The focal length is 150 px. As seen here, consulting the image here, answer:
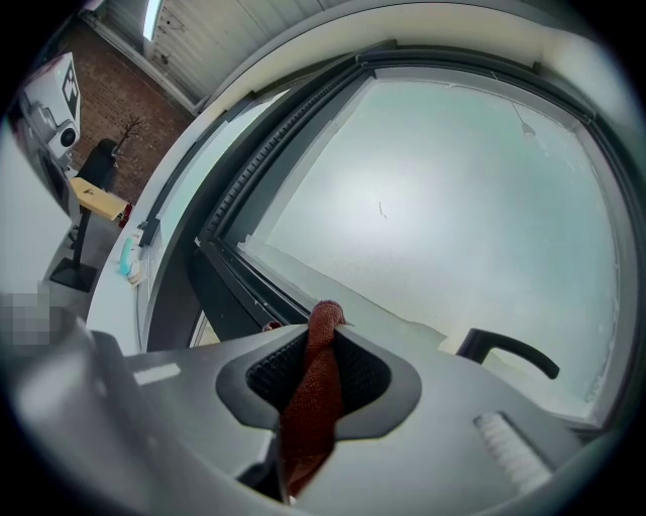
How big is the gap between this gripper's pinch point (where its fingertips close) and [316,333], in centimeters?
0.8

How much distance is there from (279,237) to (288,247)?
0.03m

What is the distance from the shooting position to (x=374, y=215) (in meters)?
0.21

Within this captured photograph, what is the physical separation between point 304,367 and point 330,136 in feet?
1.41

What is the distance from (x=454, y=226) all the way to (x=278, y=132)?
0.35m

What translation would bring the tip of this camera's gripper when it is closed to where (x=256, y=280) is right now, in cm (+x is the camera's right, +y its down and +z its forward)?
(-7.2, -2.0, 6.8)

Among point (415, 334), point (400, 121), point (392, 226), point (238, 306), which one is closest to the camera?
point (415, 334)

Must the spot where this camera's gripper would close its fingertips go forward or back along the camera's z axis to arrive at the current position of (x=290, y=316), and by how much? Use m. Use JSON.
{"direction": "forward", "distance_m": 0.033}

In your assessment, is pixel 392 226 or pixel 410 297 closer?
pixel 410 297

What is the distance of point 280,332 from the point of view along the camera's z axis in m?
0.09

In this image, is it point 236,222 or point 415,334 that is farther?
point 236,222

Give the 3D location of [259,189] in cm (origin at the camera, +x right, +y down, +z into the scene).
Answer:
(-12.5, -12.7, 28.1)

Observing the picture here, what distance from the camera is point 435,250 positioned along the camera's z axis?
0.529 ft

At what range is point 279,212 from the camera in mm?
296

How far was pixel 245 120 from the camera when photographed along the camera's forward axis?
0.94 metres

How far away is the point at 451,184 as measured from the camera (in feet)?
0.57

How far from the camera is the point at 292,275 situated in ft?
0.77

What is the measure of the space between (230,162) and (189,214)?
0.13 meters

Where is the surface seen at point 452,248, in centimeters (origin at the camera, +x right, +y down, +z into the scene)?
(15.9, -0.6, 15.3)

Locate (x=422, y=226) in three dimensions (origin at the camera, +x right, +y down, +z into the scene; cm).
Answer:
(13.1, -3.5, 17.7)

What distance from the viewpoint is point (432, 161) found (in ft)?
0.65

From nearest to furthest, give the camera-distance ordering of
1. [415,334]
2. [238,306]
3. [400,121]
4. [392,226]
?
[415,334] → [238,306] → [392,226] → [400,121]

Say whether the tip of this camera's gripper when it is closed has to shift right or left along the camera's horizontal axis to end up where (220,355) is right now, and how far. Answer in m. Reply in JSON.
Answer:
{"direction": "left", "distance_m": 0.033}

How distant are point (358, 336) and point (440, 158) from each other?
0.959 feet

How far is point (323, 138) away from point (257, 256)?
321 mm

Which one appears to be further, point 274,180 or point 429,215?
point 274,180

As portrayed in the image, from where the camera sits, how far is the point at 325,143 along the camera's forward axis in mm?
317
